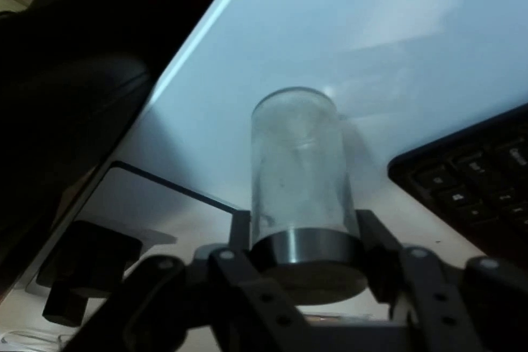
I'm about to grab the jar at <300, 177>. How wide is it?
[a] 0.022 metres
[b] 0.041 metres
b
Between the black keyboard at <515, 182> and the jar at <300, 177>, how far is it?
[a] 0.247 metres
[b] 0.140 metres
b
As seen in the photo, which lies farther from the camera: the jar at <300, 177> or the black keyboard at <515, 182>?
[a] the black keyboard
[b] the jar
a
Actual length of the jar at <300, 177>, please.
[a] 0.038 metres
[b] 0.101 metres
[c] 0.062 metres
b
